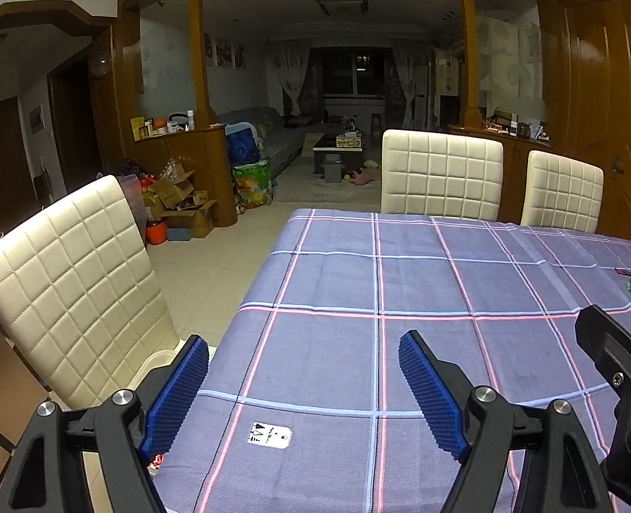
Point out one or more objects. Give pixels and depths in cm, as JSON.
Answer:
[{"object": "blue plaid cloth", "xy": [425, 282], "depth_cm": 49.6}, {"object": "small white label", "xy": [270, 437], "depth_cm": 26.9}]

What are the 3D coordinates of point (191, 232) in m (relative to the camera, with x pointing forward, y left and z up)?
(2.338, 1.042, 0.206)

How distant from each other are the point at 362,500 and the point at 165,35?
10.945 feet

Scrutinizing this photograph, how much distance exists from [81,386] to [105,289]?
220 millimetres

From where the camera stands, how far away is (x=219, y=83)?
11.696 ft

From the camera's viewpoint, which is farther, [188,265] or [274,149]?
[274,149]

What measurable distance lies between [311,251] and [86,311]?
0.490 meters

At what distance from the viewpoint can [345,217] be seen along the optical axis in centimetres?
73.9

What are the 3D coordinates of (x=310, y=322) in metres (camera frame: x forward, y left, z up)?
(0.425, 0.007, -0.096)

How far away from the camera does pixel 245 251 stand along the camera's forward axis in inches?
85.04

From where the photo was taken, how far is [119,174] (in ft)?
7.088

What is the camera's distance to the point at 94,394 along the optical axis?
452 millimetres

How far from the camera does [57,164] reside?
239.6cm

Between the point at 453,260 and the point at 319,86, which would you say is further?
the point at 319,86

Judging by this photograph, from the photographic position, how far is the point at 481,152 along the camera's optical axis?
767 mm

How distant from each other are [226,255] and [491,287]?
1.917 meters

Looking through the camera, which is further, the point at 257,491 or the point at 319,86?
the point at 319,86

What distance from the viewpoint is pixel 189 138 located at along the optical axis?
7.000 ft
